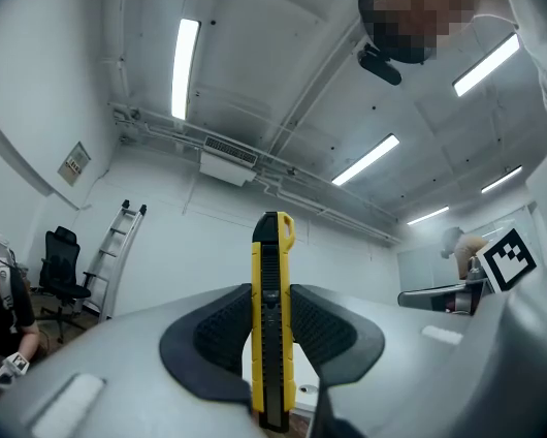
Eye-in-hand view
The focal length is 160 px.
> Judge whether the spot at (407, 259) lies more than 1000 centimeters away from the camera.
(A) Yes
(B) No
B
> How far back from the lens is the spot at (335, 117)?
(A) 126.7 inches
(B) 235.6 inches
A
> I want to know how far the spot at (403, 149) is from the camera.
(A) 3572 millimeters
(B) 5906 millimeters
A
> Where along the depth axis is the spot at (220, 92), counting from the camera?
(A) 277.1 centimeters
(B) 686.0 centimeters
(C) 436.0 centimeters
A
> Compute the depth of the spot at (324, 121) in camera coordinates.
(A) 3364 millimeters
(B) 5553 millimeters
A
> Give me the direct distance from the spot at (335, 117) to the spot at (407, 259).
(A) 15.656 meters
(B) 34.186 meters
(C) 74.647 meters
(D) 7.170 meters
D
